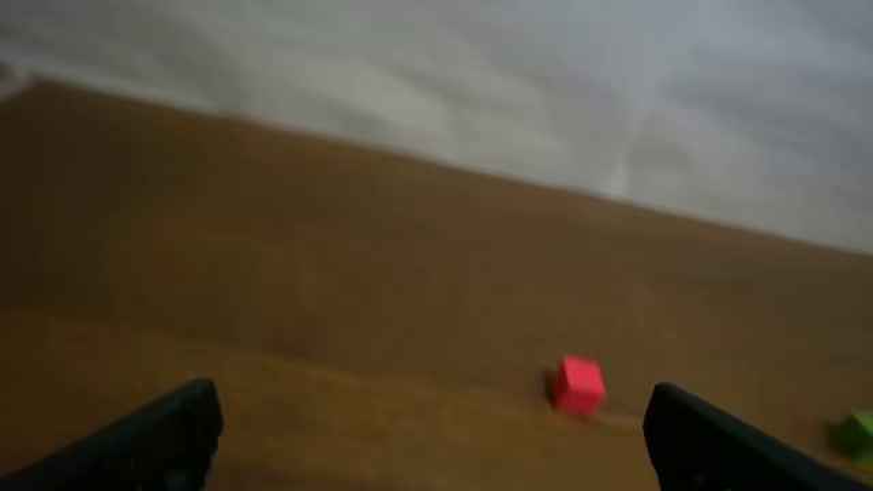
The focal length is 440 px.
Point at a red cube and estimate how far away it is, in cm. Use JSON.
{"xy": [577, 383], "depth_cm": 30.1}
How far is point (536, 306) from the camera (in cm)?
40.2
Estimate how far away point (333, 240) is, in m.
0.420
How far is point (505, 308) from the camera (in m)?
0.391
